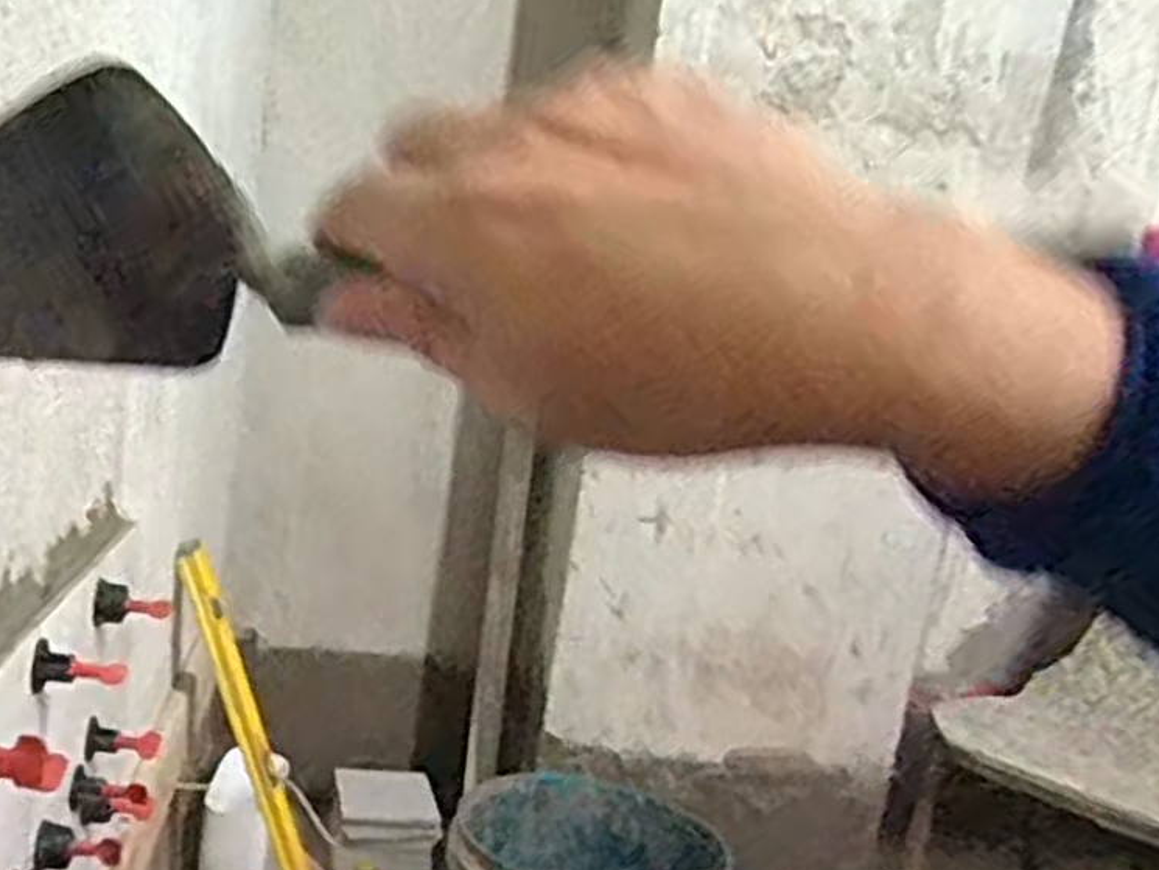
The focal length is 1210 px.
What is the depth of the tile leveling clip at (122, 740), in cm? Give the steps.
Opposite edges: (85, 737), (160, 751)
Actual span ≈ 5.5 cm
Span in pixels = √((160 - 85)² + (751 - 737)²) = 76 px
Depth = focal length × actual span / span in pixels = 1210 × 5.5 / 76 = 87.6 cm
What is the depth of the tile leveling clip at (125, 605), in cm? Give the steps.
Opposite edges: (92, 610), (173, 605)
Actual span ≈ 5.7 cm
Span in pixels = √((173 - 92)² + (610 - 605)²) = 81 px
Depth = focal length × actual span / span in pixels = 1210 × 5.7 / 81 = 85.1 cm
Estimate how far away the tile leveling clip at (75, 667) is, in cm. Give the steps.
Opposite edges: (29, 678), (128, 668)
Actual span ≈ 5.7 cm
Span in pixels = √((128 - 29)² + (678 - 668)²) = 100 px
Depth = focal length × actual span / span in pixels = 1210 × 5.7 / 100 = 69.0 cm
